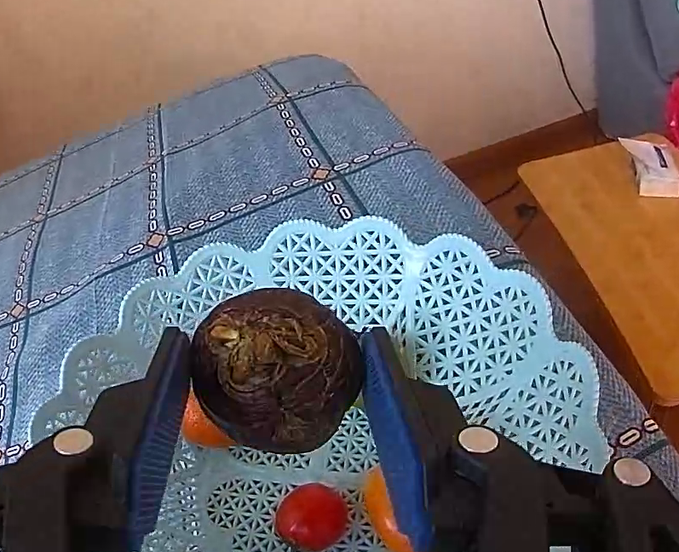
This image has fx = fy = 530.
Which one is deeper in the image, the surface at (271, 163) or the surface at (399, 86)? Return JSON.
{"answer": "surface at (399, 86)"}
Quick one: depth of the surface at (35, 232) (inches)? Return JSON.
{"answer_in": 16.4}
how far between the surface at (437, 336) and the surface at (35, 232)
Measure in inches. Return JSON.
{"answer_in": 14.6}
What's the distance to the surface at (526, 323) from the camera position (inches)? Return JSON.
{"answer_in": 7.8}
Which of these two is further from the camera: the surface at (110, 157), the surface at (437, 336)? Return JSON.
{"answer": "surface at (110, 157)"}
Depth estimate for the surface at (445, 175), please. Measure in inches. Return JSON.
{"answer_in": 13.6}
